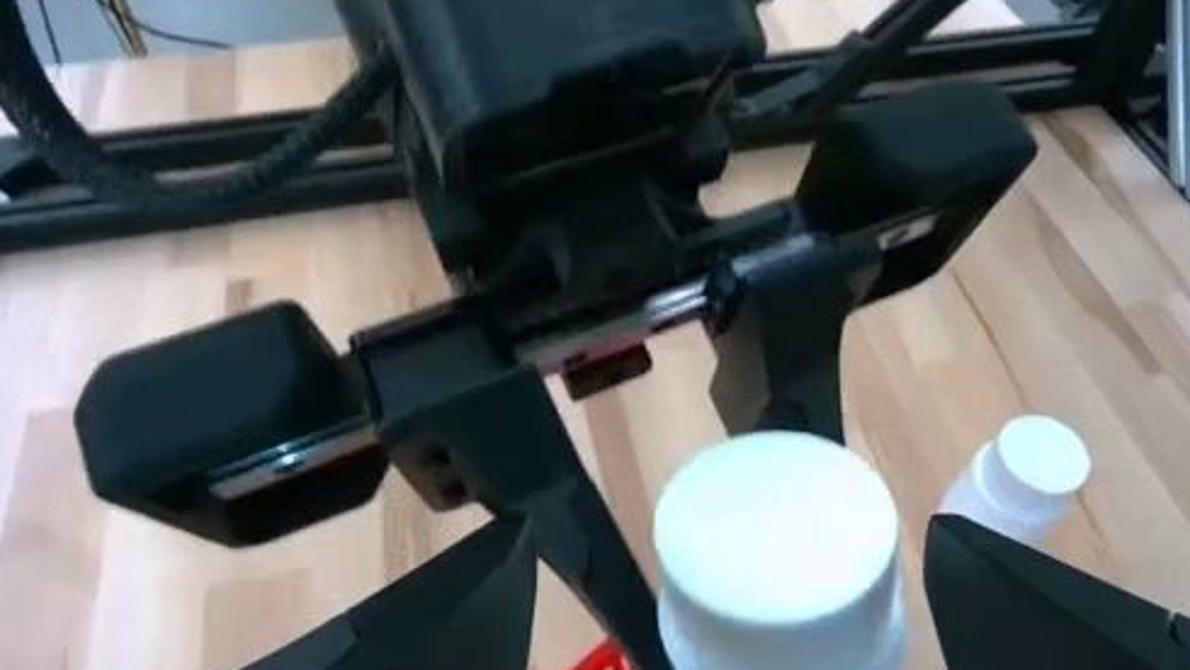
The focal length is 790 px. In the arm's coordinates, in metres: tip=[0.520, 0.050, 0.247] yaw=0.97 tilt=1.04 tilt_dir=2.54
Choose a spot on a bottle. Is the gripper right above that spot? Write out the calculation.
Bottle: at (778, 515)
Going straight down, the gripper lands at: (735, 551)
Offset right in the picture ≈ 0.006 m
Offset up in the picture ≈ 0.007 m
Picture right, in the arm's axes = (cos(yaw), sin(yaw)) = (cos(0.97), sin(0.97)) = (0.565, 0.825)
Picture up, in the arm's axes = (-sin(yaw), cos(yaw)) = (-0.825, 0.565)
Move = offset right · picture right + offset up · picture up = 0.006 · (0.565, 0.825) + 0.007 · (-0.825, 0.565) = (-0.002, 0.009) m
Goal = tip + move = (0.520, 0.050) + (-0.002, 0.009) = (0.518, 0.059) m
Length of the move = √((-0.002)² + 0.009²) = 0.009 m
Lined up (within 0.02 m)? 0.009 < 0.02, so yes
